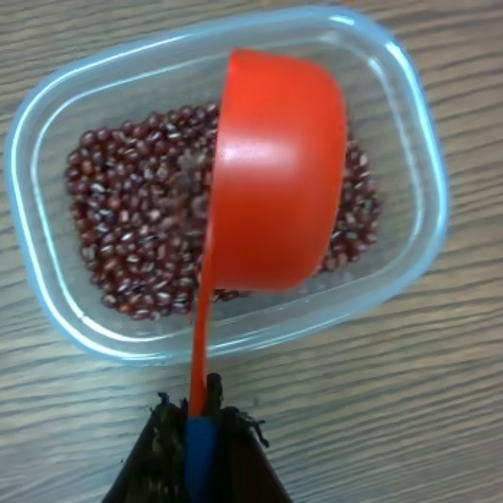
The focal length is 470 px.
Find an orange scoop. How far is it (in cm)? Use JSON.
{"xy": [281, 145], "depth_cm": 9.8}
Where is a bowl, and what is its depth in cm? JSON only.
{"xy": [162, 72], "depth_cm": 18.0}
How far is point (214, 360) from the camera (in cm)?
24.2
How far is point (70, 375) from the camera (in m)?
0.237
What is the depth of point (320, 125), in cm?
10.1
